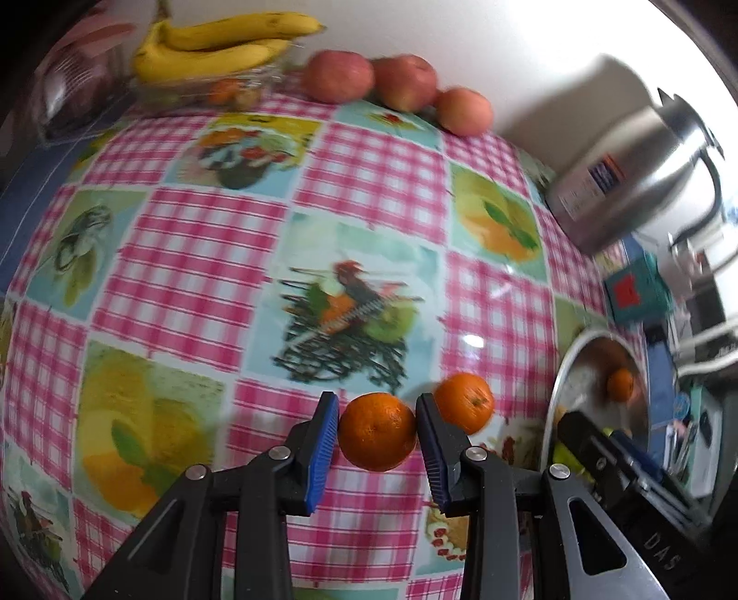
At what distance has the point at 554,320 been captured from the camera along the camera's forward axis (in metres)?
0.232

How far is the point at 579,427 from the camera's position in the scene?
113mm

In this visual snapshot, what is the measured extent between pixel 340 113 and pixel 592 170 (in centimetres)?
29.4

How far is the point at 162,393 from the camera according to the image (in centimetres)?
13.1

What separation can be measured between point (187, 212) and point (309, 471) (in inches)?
7.84

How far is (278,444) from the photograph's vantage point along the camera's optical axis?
0.144m

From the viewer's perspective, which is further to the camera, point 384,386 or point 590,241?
point 590,241

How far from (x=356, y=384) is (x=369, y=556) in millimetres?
115

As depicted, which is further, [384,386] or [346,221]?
[346,221]

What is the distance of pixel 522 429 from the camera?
19.0 centimetres

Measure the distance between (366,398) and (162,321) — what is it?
0.136 meters

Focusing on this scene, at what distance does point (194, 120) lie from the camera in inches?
7.50

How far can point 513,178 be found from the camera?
288 mm

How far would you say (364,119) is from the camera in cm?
24.7

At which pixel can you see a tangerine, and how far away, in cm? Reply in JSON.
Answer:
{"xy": [377, 432], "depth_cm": 11.0}

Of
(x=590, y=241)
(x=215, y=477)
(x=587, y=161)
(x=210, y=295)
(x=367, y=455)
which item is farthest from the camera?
(x=590, y=241)

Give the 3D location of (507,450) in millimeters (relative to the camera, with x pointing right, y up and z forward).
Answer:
(100, -94, 181)

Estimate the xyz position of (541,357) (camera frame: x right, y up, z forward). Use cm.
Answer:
(14.5, -2.7, 21.5)
